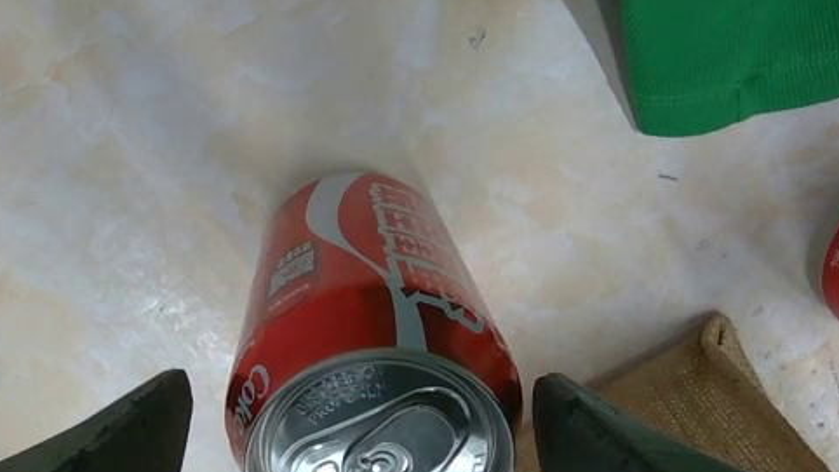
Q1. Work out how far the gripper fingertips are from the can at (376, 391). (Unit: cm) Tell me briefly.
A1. The gap from the gripper tips to the can at (376, 391) is around 2.1 centimetres.

